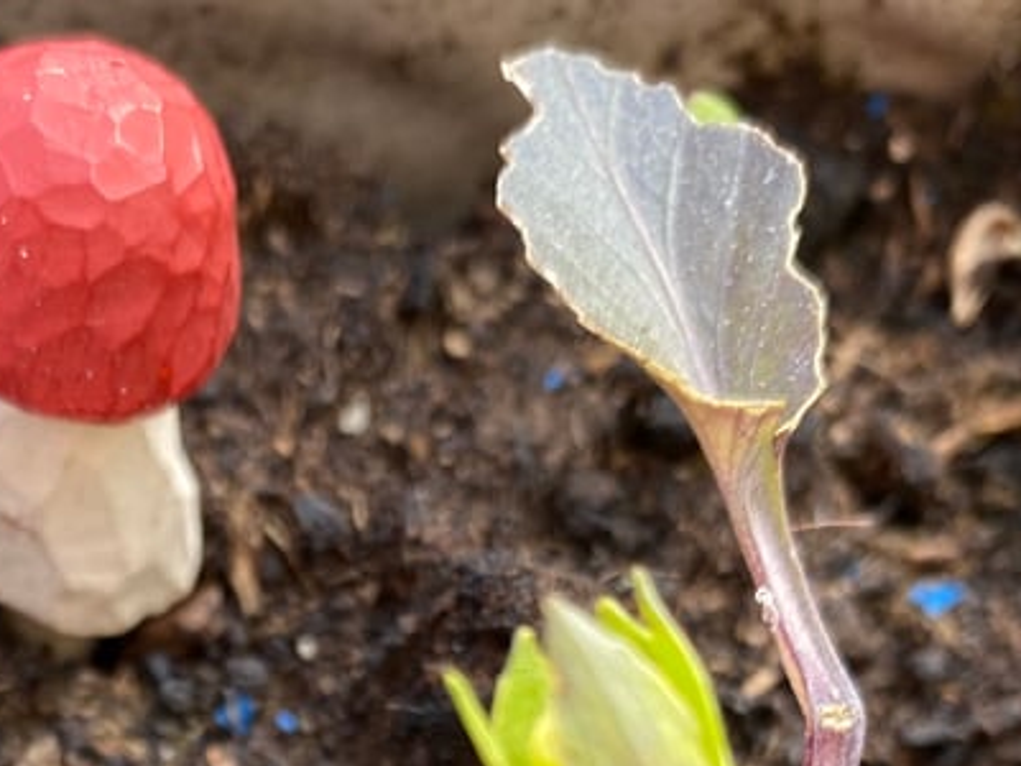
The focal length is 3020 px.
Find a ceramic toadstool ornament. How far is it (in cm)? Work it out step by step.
Pixel: (62, 333)
Edges: (52, 629), (77, 37)
Span in pixels = √((77 - 52)² + (629 - 37)²) = 593 px
Real span ≈ 4.0 cm
Distance = focal length · real span / span in pixels = 3020 · 4.0 / 593 = 20.4 cm
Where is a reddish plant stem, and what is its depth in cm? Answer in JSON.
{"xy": [807, 680], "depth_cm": 19.5}
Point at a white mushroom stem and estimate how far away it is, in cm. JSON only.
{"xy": [44, 504], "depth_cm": 22.3}
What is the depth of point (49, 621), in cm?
23.0
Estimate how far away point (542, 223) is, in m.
0.200
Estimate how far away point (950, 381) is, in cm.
25.4
